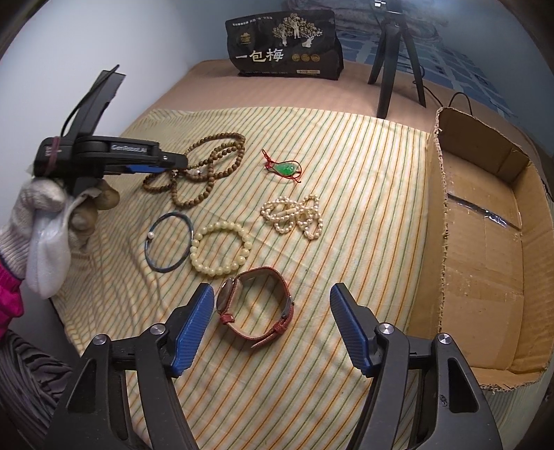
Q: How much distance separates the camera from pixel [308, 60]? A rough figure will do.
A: 311 mm
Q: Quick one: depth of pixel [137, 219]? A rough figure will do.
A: 238 mm
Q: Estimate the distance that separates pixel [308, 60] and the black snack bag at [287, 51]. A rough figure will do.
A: 48 mm
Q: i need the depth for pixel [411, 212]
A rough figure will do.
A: 176 mm
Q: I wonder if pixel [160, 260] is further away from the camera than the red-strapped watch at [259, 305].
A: Yep
